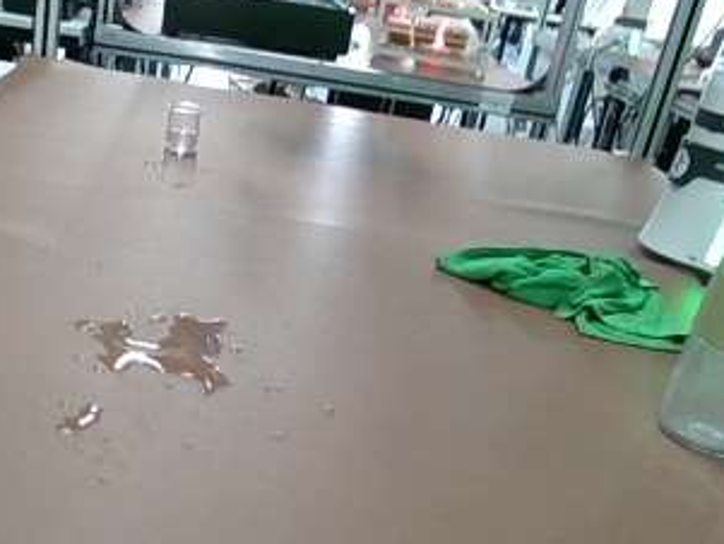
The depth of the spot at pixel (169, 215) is 40.6 inches.
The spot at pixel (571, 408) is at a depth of 30.6 inches.
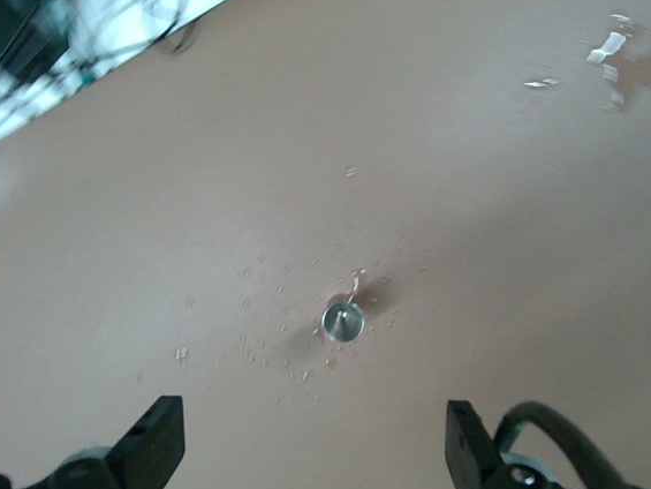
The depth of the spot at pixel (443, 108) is 24.6 inches.
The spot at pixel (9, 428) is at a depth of 25.4 inches.
